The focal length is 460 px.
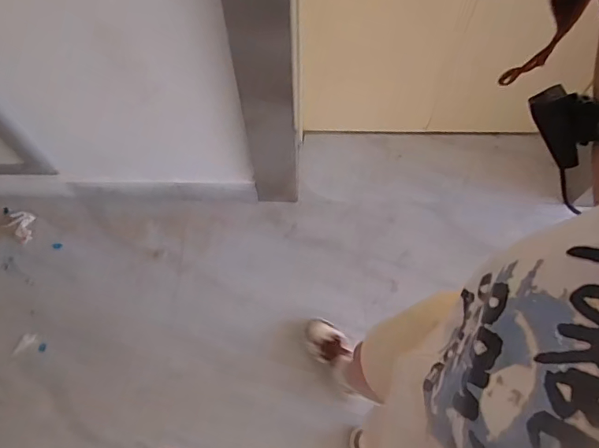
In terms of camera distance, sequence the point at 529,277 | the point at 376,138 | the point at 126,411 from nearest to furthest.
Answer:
the point at 529,277
the point at 126,411
the point at 376,138

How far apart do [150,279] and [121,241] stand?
0.572ft

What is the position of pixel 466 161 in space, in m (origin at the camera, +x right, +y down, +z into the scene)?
(0.575, -0.214, 1.617)

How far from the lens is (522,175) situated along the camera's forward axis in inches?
61.45

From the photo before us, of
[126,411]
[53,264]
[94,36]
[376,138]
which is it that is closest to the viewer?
[94,36]

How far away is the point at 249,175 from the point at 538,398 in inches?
51.35

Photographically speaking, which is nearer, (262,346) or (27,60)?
(27,60)

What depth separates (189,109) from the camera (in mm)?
1253

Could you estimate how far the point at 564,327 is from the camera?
23.3cm

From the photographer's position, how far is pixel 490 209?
60.63 inches

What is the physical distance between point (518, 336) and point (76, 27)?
111.7 cm

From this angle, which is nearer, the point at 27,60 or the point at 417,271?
the point at 27,60

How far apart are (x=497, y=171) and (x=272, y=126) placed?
2.534 ft

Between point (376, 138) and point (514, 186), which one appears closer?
point (514, 186)

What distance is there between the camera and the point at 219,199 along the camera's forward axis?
1.600 metres

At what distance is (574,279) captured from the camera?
24.0 centimetres

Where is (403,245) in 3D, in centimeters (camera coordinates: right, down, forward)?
(34.6, 7.1, 153.5)

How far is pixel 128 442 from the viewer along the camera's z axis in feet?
4.057

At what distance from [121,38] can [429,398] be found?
1050 millimetres

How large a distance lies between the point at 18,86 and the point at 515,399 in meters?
1.301

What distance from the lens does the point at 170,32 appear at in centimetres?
106.0

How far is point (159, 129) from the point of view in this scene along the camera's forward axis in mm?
1315

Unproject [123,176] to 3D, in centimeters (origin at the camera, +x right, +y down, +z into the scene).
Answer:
(-57.3, -15.3, 149.0)
